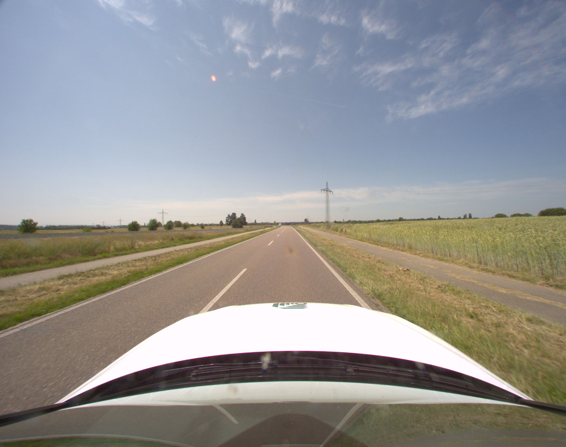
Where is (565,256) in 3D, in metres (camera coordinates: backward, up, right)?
(-6.52, -1.03, 8.59)

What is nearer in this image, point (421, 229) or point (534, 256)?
point (534, 256)

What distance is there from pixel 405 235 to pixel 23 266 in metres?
21.0

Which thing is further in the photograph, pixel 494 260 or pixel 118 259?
pixel 118 259

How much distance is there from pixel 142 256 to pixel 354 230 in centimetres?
2219

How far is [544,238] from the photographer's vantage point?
7.44 metres

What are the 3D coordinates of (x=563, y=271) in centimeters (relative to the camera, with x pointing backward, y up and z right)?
(-645, -147, 843)

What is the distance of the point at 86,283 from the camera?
658 cm

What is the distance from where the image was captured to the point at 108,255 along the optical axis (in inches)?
519

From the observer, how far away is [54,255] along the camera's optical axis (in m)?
11.2

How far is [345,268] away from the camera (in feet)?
22.4

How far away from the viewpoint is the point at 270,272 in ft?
21.9

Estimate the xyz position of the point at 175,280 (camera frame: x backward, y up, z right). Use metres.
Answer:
(-6.09, -1.65, -3.22)

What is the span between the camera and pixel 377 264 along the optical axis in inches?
333

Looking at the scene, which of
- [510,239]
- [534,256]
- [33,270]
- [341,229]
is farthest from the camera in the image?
[341,229]

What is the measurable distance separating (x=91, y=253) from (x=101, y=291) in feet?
35.3

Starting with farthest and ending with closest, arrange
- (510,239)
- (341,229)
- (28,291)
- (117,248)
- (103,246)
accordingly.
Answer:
(341,229) > (117,248) > (103,246) > (510,239) > (28,291)

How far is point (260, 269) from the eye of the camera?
726 centimetres

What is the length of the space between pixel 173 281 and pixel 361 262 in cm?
638

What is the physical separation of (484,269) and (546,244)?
75.2 inches

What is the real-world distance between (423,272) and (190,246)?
18.1 metres

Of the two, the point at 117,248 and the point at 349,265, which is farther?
the point at 117,248

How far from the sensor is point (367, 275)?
5.72 metres
